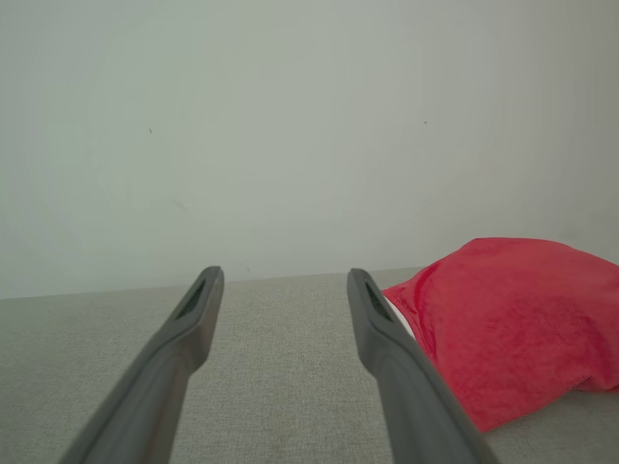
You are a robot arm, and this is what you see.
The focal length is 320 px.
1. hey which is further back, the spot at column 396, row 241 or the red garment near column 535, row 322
The spot at column 396, row 241.
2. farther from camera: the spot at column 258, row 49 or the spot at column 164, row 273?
The spot at column 164, row 273.
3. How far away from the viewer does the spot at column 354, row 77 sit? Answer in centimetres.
65 cm.
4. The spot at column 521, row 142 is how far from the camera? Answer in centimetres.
69 cm.
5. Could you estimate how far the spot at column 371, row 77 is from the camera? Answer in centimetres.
65 cm.
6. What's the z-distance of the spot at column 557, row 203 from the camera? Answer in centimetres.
73 cm.
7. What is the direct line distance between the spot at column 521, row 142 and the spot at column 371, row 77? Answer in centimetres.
34 cm.
